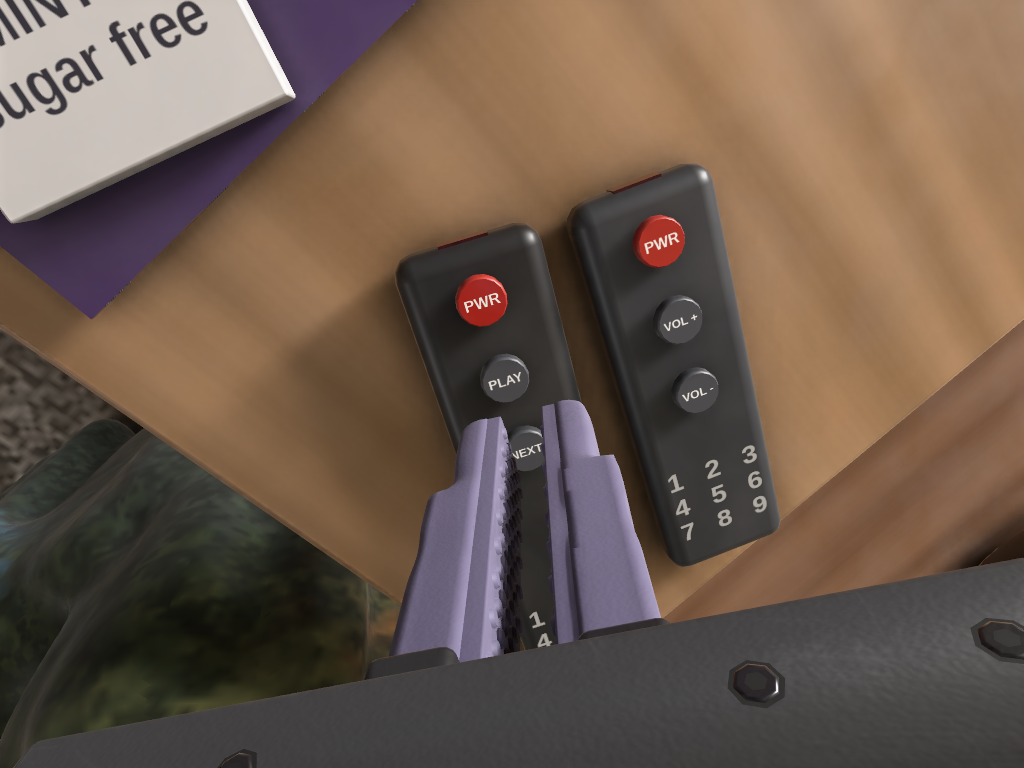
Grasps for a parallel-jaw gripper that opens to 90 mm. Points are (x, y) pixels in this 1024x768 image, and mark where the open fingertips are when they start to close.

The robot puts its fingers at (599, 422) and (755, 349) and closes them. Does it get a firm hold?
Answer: Yes

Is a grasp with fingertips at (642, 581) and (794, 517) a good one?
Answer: No

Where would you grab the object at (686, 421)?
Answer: [[588, 413], [764, 345]]

